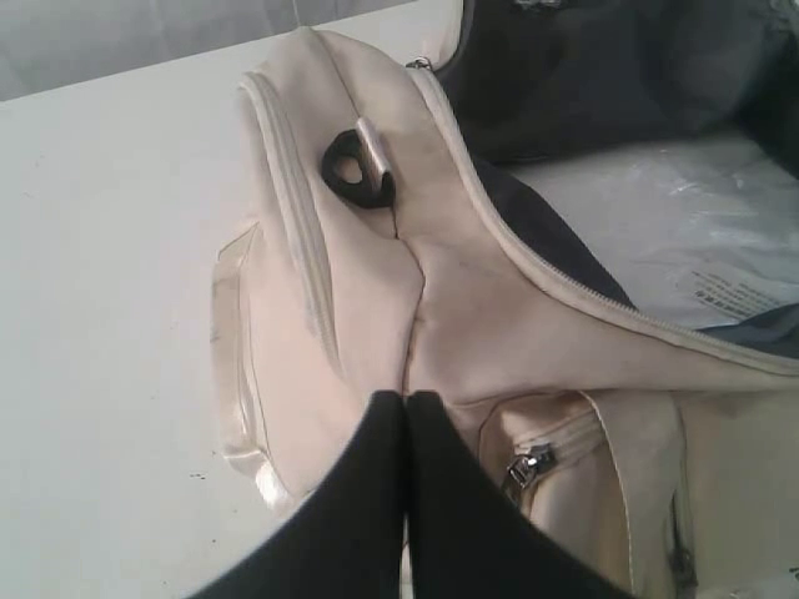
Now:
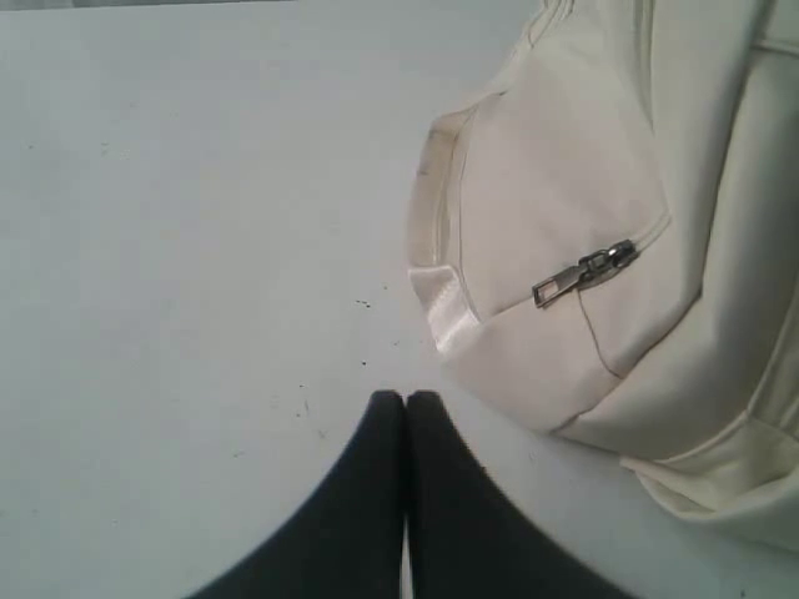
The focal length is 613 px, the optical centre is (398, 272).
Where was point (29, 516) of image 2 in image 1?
out of view
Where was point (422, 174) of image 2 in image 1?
[216, 338]
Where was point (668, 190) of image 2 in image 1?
hidden
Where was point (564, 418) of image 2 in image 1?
hidden
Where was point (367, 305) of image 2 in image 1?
[201, 477]
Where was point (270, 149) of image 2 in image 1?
[63, 314]
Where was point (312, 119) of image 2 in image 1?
[96, 262]
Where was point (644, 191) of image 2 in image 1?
hidden
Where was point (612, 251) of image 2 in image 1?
hidden
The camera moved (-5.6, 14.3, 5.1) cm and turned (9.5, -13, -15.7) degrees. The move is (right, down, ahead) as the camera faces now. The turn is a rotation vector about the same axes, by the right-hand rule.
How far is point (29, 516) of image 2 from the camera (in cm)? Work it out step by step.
In image 1: out of view, so can't triangulate
Estimated depth ≈ 24.6 cm
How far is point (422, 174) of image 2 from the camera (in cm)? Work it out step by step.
In image 1: (216, 338)
Lens distortion: small
Without the rotation = (216, 338) rotated by (-9.5, 13, 15.7) degrees = (332, 405)
Shift in y = 405 - 174 = 231 px
Pixels from centre = 405 - 272 = 133 px
Depth = (focal length × move down - pixels from centre × move ahead) / shift = (613 × 14.3 - 133 × 5.1) / 231 = (8765.9 - 678.3) / 231 = 8087.6 / 231 = 35.0 cm
